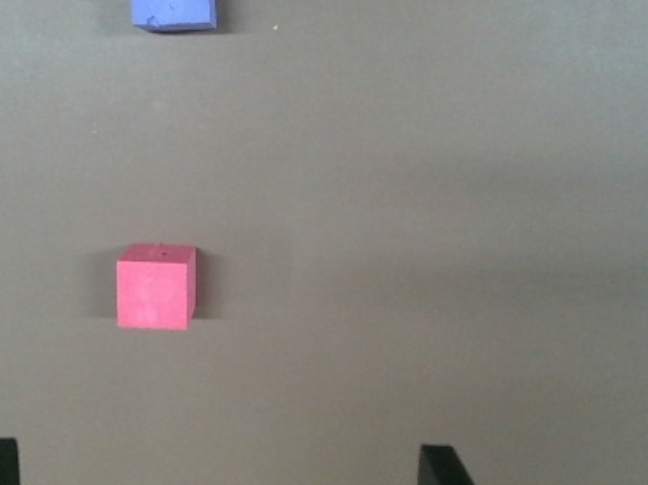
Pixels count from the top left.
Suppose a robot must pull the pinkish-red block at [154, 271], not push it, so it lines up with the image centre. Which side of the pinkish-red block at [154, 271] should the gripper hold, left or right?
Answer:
right
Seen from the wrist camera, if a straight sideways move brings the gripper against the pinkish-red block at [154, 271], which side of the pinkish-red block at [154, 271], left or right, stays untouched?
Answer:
left
